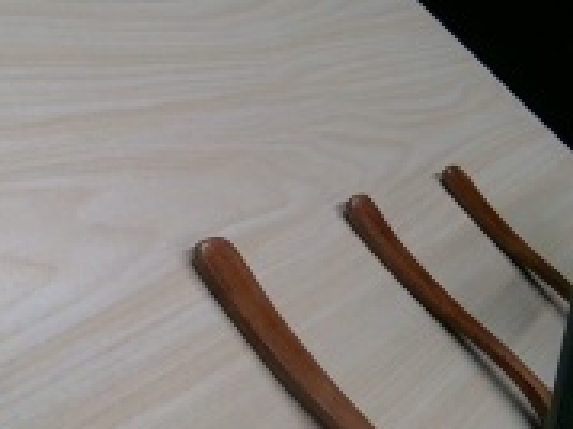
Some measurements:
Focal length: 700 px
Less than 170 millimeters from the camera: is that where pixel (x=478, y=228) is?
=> no
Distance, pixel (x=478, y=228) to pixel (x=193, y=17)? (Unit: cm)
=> Looks like 17.5 centimeters.
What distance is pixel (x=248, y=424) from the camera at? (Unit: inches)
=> Close to 7.5 inches.
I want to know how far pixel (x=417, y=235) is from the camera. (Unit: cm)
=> That's 32.1 centimeters.
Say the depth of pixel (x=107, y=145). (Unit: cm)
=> I'd say 23.9 centimeters.
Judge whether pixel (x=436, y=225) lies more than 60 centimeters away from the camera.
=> no
